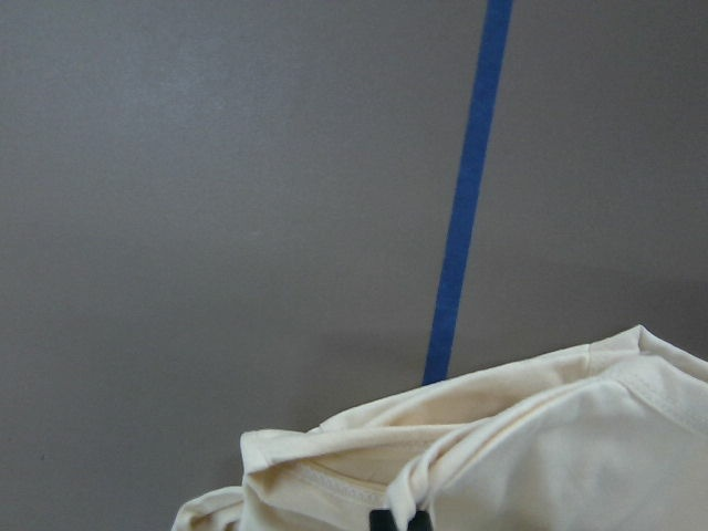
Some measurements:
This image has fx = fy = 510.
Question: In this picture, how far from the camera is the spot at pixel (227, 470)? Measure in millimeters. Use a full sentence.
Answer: In this image, the depth of the spot at pixel (227, 470) is roughly 241 millimeters.

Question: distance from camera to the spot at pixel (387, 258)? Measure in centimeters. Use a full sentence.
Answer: The camera sees the spot at pixel (387, 258) at a depth of 22.3 centimeters.

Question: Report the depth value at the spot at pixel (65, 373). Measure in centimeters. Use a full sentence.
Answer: The spot at pixel (65, 373) lies at roughly 25.7 centimeters from the camera.

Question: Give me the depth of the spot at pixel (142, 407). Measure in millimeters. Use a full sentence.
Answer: In camera coordinates, the spot at pixel (142, 407) has a depth of 249 millimeters.

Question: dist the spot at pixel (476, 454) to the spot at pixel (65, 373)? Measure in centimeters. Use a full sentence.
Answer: Between the spot at pixel (476, 454) and the spot at pixel (65, 373), the distance is 20.2 centimeters.

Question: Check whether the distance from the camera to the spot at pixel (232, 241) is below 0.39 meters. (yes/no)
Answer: yes

